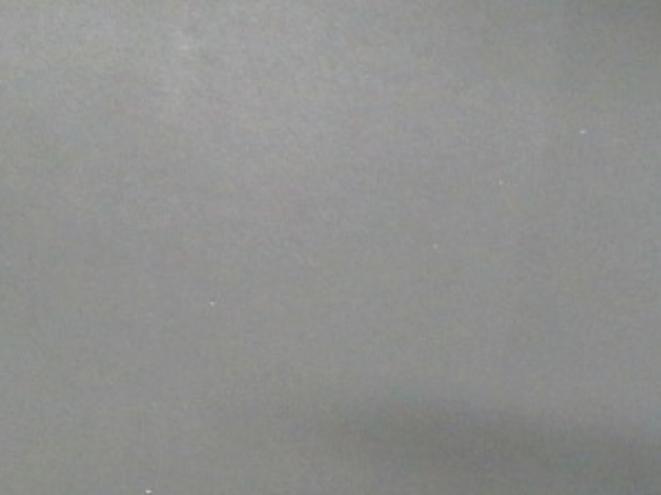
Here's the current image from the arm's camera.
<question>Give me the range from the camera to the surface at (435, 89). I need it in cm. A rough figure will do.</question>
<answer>It's about 51 centimeters away.</answer>
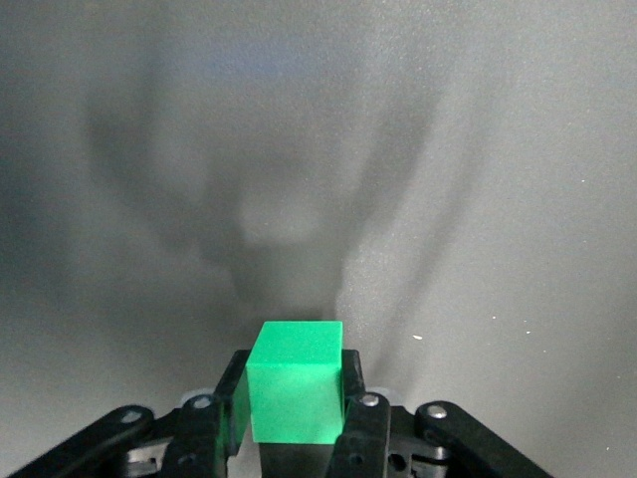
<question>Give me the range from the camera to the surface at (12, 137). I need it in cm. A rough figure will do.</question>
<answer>It's about 16 centimeters away.</answer>
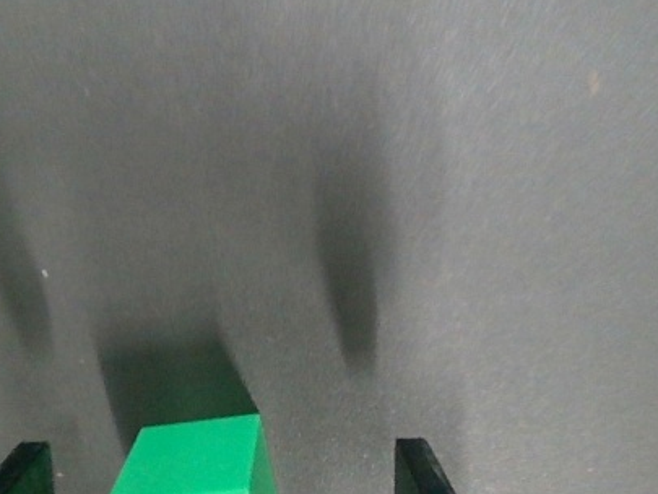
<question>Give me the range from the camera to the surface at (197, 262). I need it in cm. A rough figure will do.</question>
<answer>It's about 17 centimeters away.</answer>
